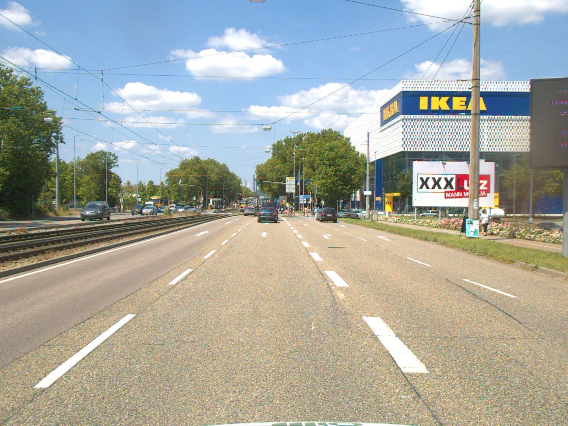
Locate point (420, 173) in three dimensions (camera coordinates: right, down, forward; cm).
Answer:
(1346, -375, 5638)

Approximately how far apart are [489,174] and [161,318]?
53.0 meters

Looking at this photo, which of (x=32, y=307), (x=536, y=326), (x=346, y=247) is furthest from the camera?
(x=346, y=247)

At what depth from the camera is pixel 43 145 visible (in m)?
62.4

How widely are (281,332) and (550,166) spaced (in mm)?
13959

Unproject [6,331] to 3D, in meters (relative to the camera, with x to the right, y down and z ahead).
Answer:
(-3.33, 1.35, 6.90)

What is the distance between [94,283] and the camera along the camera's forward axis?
1097 cm

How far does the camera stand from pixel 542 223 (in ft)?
118

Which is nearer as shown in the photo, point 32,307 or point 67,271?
point 32,307

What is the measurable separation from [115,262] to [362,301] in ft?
26.5

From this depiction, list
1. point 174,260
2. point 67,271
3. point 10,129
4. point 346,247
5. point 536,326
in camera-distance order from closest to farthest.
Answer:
point 536,326, point 67,271, point 174,260, point 346,247, point 10,129

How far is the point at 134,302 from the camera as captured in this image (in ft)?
29.3

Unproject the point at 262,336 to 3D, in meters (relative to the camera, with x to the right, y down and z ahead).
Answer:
(-0.25, 1.40, 6.83)

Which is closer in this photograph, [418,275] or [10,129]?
[418,275]

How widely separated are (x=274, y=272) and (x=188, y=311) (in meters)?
5.25

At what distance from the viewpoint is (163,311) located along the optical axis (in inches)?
327

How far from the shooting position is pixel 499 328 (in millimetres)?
7362

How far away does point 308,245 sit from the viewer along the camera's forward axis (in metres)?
23.2

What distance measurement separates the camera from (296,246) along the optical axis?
889 inches

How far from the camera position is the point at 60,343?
6375mm

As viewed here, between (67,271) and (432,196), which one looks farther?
(432,196)

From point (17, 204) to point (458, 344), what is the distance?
61522 millimetres

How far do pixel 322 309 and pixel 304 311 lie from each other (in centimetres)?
51
